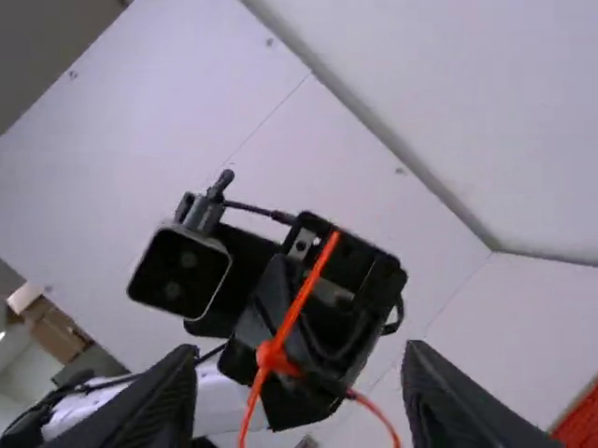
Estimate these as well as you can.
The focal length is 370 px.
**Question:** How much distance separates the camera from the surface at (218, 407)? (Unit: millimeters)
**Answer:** Roughly 283 mm from the viewpoint.

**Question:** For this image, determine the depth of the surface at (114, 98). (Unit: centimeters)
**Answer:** Approximately 79.5 cm.

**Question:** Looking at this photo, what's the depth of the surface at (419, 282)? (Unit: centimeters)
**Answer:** Somewhere near 85.7 cm.

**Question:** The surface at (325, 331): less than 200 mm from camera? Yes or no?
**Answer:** yes

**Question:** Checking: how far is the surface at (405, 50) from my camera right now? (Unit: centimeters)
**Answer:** The surface at (405, 50) sits about 59.0 cm away.

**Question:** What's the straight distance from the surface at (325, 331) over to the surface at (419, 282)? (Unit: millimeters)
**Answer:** Estimated: 739 mm.

